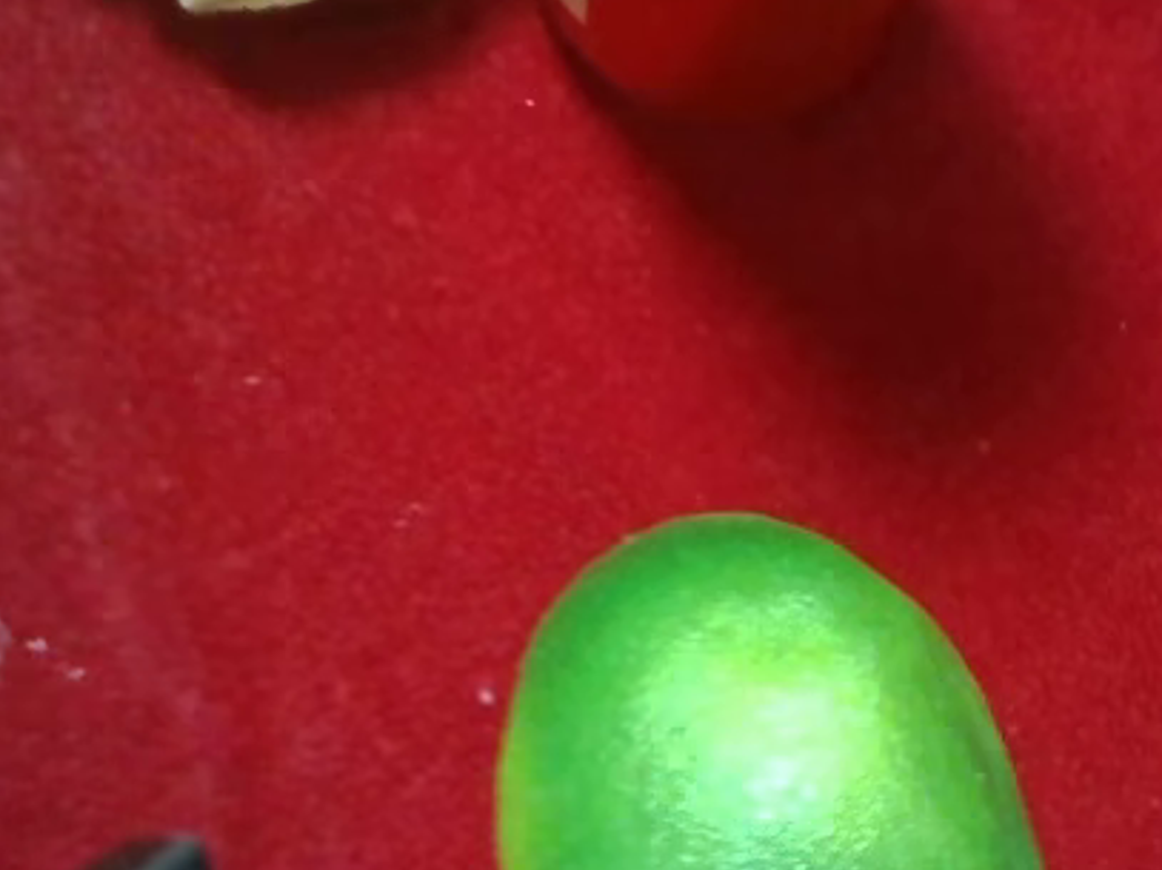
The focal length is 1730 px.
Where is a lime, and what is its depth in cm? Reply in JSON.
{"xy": [769, 845], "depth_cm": 18.4}
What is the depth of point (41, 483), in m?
0.238
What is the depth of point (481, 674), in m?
0.243
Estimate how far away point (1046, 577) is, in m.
0.262
